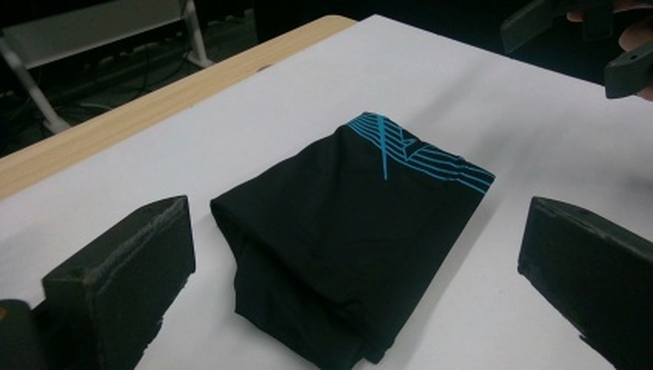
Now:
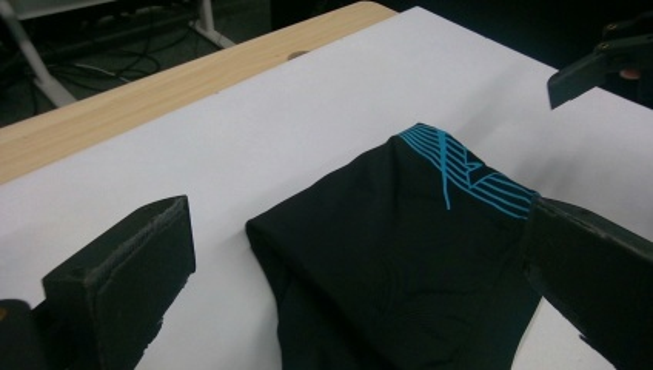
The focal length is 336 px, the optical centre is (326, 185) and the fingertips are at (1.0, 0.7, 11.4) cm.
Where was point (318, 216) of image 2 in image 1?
[269, 192]
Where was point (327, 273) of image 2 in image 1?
[273, 233]
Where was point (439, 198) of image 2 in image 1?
[379, 171]
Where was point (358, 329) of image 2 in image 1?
[296, 272]
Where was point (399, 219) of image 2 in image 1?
[340, 190]
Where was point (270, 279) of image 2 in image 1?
[232, 246]
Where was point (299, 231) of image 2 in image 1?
[252, 204]
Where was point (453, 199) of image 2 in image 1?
[390, 171]
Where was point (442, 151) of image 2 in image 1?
[381, 133]
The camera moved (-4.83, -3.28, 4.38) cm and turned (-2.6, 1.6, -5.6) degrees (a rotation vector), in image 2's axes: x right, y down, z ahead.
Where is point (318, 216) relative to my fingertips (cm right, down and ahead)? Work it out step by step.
Match in image 1: (269, 192)
Lens distortion: small
Corrected for the turn = (269, 192) rotated by (2.6, -1.6, 5.6) degrees = (260, 171)
Parallax in x = 260 − 318 = -58 px
Pixels from centre = 260 − 326 = -66 px
Depth = (focal length × move right − pixels from centre × move ahead) / parallax = (336 × (-4.83) − (-66) × 4.38) / (-58) = (-1622.88 − (-289.08)) / (-58) = -1333.8 / (-58) = 23.0 cm
Right of the camera = (x − centre x) × depth / focal length = (318 − 326) × 23.0 / 336 = -0.5 cm
Down from the camera = (y − centre y) × depth / focal length = (216 − 185) × 23.0 / 336 = 2.1 cm
Offset = (right, down, depth) − fingertips = (-0.5, 2.1, 23.0) − (1.0, 0.7, 11.4) = (-1.5, 1.4, 11.6) cm
Would closing now pinch that exact spot? no
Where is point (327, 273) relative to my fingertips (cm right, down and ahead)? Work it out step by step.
Match in image 1: (273, 233)
Lens distortion: small
Corrected for the turn = (273, 233) rotated by (2.6, -1.6, 5.6) degrees = (260, 212)
Parallax in x = 260 − 327 = -67 px
Pixels from centre = 260 − 326 = -66 px
Depth = (focal length × move right − pixels from centre × move ahead) / parallax = (336 × (-4.83) − (-66) × 4.38) / (-67) = (-1622.88 − (-289.08)) / (-67) = -1333.8 / (-67) = 19.9 cm
Right of the camera = (x − centre x) × depth / focal length = (327 − 326) × 19.9 / 336 = 0.1 cm
Down from the camera = (y − centre y) × depth / focal length = (273 − 185) × 19.9 / 336 = 5.2 cm
Offset = (right, down, depth) − fingertips = (0.1, 5.2, 19.9) − (1.0, 0.7, 11.4) = (-0.9, 4.5, 8.5) cm
Would closing now pinch that exact spot? no
